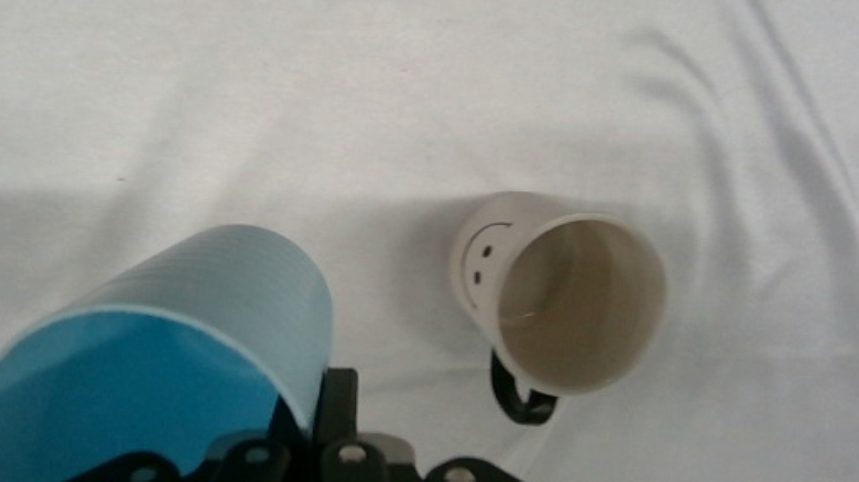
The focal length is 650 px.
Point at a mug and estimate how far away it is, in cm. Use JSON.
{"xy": [567, 298], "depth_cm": 39.5}
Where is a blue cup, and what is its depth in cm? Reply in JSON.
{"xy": [155, 373], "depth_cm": 20.3}
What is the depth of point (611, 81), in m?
0.395
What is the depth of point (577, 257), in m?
0.392
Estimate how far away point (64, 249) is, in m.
0.362
